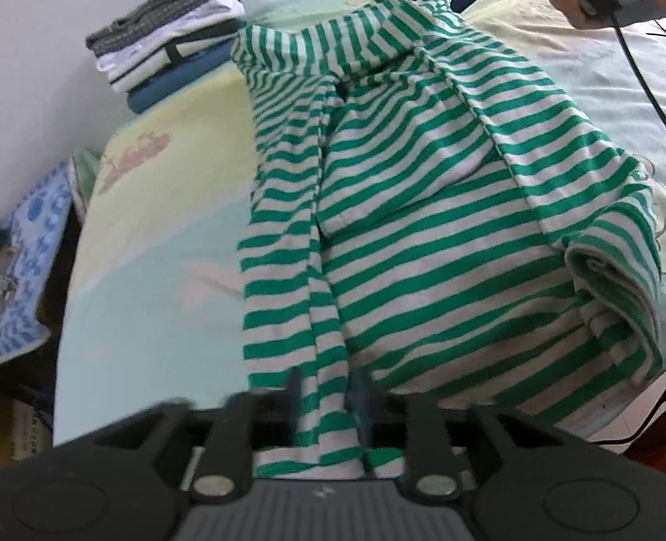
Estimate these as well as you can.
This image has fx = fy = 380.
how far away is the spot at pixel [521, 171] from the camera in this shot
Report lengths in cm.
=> 22.5
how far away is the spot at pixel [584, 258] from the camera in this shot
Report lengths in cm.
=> 15.3
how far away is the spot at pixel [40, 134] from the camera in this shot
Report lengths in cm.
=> 62.9
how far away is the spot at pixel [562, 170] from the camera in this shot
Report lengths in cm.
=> 21.7
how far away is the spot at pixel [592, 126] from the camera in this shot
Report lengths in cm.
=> 22.0
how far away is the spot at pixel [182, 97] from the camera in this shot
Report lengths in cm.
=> 50.9
